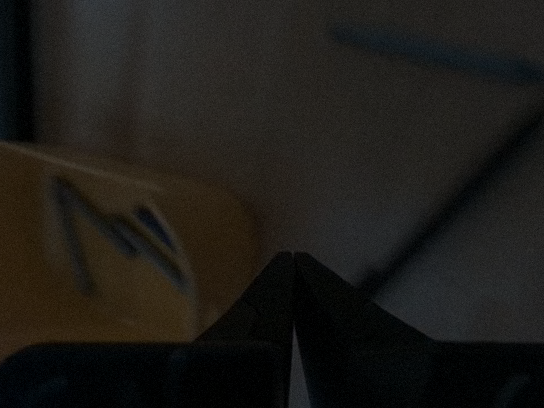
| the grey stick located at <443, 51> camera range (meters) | 0.155 |
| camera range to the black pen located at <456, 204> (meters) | 0.165 |
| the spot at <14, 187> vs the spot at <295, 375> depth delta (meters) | 0.042 |
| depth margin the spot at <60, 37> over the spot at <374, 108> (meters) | 0.073 |
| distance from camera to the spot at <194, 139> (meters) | 0.217 |
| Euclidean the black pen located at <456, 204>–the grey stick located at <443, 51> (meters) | 0.066 |
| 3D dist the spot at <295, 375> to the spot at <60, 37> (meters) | 0.270 |
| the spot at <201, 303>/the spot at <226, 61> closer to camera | spot at <201, 303> |
